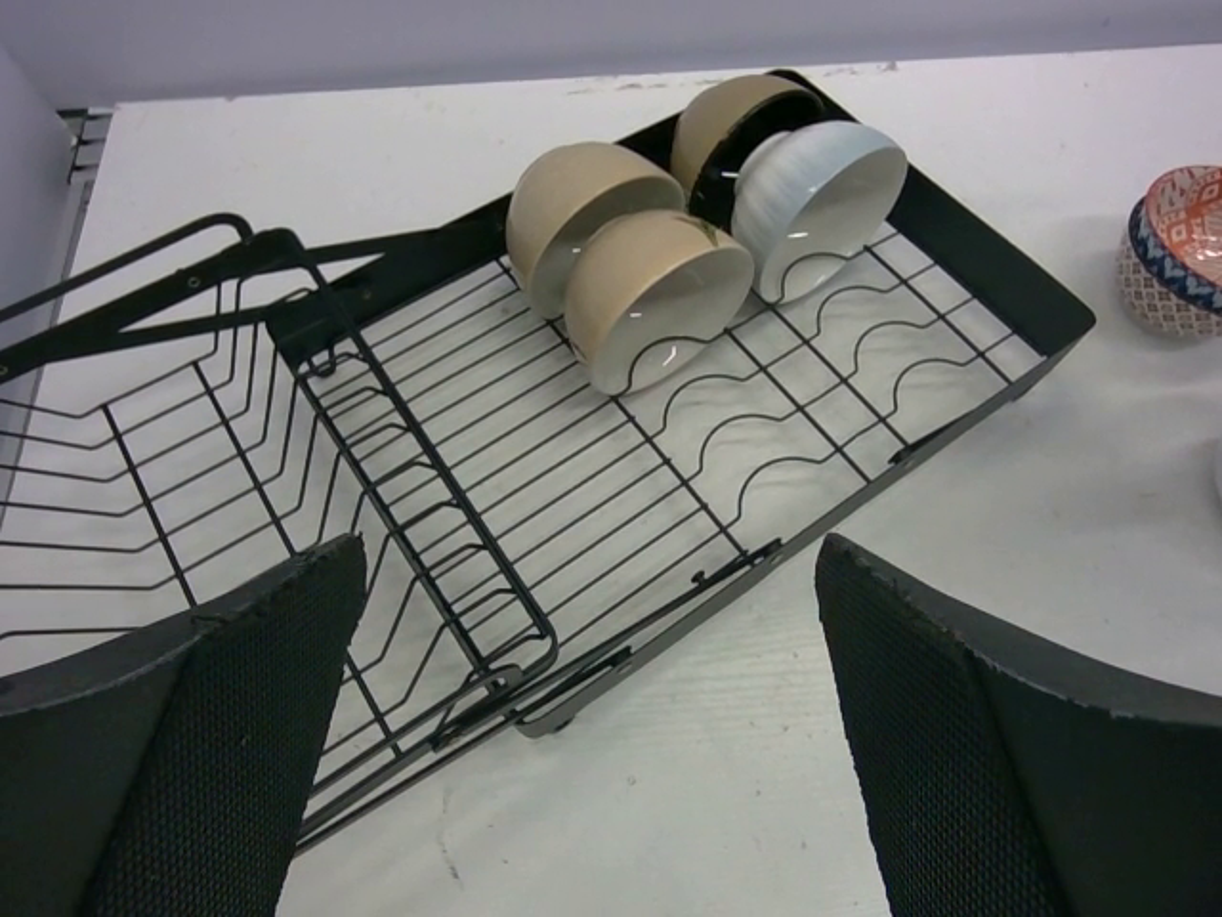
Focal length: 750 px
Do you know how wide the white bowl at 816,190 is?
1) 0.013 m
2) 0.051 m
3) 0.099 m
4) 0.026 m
3)
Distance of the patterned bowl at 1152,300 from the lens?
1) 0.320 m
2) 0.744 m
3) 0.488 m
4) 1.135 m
3)
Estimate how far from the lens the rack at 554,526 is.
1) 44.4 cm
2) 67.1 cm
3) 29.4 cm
1)
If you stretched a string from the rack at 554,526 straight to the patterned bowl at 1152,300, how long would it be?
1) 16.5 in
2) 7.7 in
1)
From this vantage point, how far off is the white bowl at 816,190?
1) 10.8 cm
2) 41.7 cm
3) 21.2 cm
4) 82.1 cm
2)
